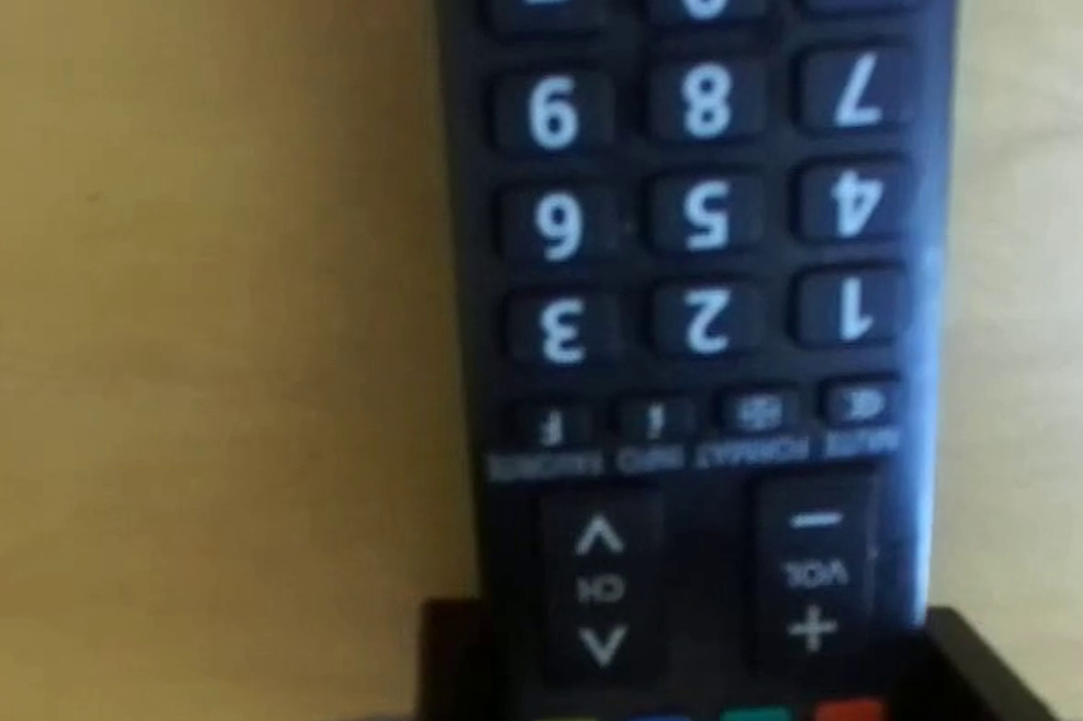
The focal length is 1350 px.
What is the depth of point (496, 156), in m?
0.130
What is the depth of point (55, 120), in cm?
15.3
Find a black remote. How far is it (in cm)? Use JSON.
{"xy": [698, 26], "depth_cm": 12.5}
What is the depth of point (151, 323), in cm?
16.1
